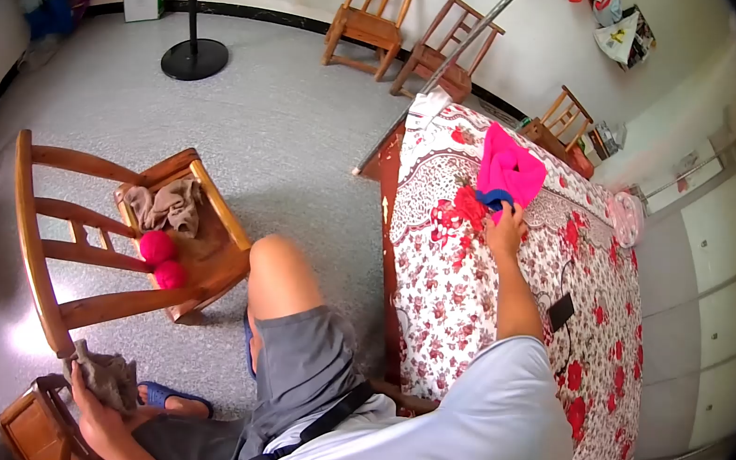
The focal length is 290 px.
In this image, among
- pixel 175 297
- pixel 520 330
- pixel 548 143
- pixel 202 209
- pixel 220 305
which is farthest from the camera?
pixel 548 143

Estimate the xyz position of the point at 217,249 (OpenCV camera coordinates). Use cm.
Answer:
(-33.9, 4.4, 58.8)

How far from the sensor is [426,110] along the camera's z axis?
790mm

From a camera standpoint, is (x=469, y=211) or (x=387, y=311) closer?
(x=469, y=211)

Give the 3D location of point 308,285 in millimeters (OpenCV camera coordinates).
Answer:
(-111, 104, 522)

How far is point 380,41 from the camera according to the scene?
1.300 meters

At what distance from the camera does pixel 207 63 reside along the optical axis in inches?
42.92

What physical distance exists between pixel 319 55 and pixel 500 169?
1.276 meters

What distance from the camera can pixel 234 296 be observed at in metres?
0.829

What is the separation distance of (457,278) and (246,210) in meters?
0.736

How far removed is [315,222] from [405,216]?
1.248ft

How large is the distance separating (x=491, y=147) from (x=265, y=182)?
79.7cm

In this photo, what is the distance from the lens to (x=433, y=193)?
715 mm

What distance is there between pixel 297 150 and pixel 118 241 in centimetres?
78.8

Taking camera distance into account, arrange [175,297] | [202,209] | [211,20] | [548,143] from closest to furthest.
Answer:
[175,297], [202,209], [211,20], [548,143]

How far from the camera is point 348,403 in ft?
1.417

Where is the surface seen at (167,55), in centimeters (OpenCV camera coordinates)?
(-106.3, -94.1, 104.9)

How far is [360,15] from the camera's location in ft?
4.345

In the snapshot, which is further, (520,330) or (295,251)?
(295,251)

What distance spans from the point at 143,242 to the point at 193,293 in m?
0.156

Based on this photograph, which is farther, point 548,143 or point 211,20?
point 548,143

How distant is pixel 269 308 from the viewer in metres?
0.502

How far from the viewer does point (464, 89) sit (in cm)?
135.4
